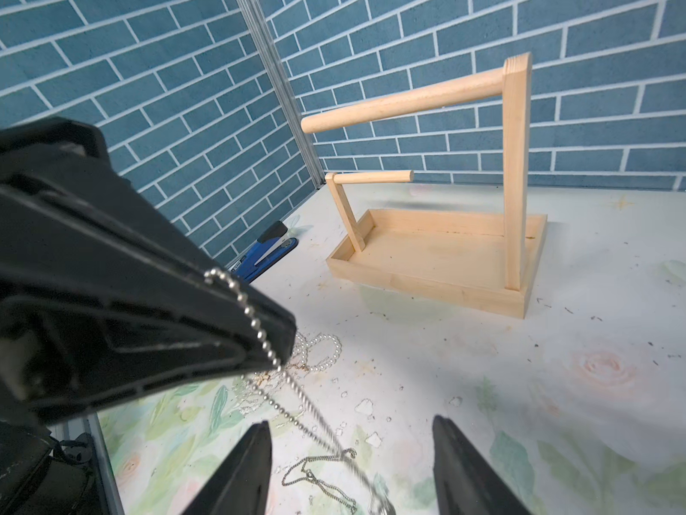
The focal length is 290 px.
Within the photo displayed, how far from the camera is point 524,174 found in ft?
0.84

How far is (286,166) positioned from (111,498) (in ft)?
2.44

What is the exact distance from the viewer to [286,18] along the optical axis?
2.238 ft

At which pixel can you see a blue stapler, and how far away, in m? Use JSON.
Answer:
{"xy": [266, 257], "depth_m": 0.625}

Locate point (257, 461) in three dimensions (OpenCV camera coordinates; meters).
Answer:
(-0.024, 0.053, 0.079)

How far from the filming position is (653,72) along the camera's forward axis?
0.38 meters

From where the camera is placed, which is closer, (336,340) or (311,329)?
(336,340)

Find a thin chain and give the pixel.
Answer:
(312, 477)

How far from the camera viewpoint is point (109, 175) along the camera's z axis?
0.275 ft

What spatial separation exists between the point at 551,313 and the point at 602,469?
0.15 meters

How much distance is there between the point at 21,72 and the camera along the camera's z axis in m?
0.48

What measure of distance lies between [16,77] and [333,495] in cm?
73.6

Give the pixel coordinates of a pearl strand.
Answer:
(324,351)

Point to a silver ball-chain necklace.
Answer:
(260, 333)

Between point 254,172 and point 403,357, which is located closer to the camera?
point 403,357

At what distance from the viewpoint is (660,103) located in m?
0.39

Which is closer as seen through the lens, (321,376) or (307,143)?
(321,376)

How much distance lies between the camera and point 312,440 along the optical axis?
320mm

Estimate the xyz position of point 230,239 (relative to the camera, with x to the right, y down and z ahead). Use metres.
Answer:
(-0.302, -0.042, 0.776)

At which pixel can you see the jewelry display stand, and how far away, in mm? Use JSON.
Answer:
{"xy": [440, 263], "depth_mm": 458}

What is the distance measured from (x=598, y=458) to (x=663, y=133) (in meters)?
0.43

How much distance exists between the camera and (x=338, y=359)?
38.8cm
